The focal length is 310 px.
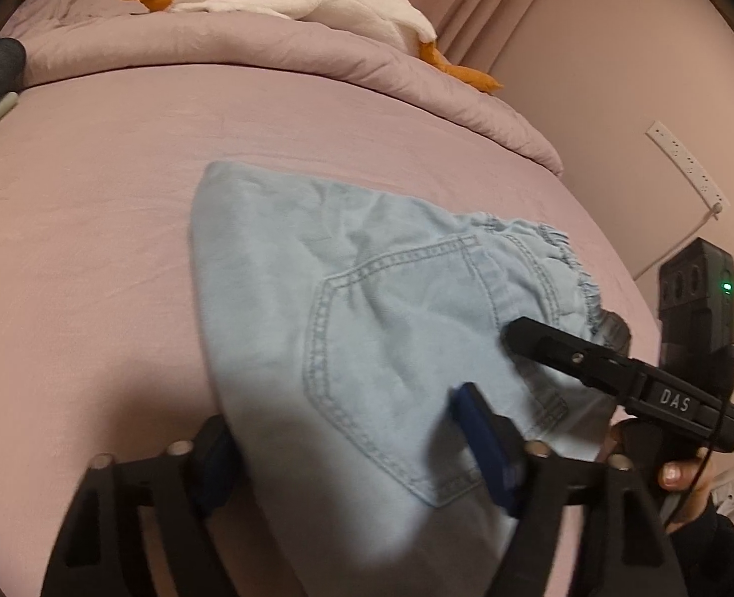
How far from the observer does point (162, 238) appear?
0.386 feet

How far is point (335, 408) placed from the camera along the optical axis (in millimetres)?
93

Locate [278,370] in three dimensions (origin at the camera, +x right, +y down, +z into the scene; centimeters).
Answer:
(-2.9, 2.3, 9.4)

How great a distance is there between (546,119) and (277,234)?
1.416 meters

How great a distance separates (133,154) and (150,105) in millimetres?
96

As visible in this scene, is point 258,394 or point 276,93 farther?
point 276,93

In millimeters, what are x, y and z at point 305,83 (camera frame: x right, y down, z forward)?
(-79, -280, 321)

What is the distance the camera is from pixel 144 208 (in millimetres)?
123

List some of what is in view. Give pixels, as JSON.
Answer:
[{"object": "pink duvet", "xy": [264, 46]}, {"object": "power strip", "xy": [687, 165]}, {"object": "pink bed sheet", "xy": [90, 260]}]

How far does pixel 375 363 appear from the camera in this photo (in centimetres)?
10.8

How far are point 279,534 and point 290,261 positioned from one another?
3.88 inches

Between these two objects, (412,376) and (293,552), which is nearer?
(293,552)

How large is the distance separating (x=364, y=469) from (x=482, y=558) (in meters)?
0.060

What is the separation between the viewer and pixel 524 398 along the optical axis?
128mm

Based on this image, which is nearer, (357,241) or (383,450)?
(383,450)

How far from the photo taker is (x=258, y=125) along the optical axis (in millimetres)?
214

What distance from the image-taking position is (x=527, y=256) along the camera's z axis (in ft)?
0.511

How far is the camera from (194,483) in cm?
5.9
